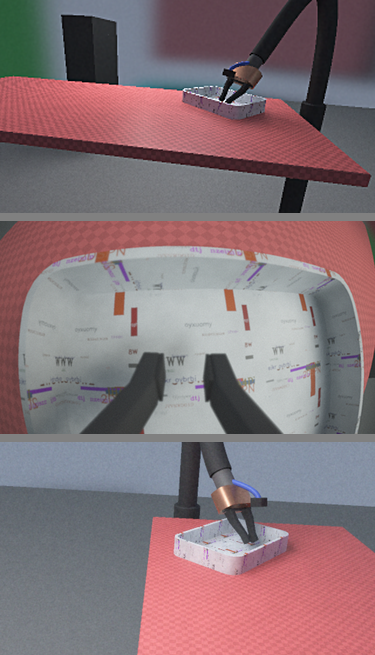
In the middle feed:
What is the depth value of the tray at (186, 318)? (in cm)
12.0 cm.

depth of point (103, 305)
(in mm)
114 mm.

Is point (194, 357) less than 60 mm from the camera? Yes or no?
No.

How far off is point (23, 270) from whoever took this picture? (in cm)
11.1 cm.

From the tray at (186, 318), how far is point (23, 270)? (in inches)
8.0 in.

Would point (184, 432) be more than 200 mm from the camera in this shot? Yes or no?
No.

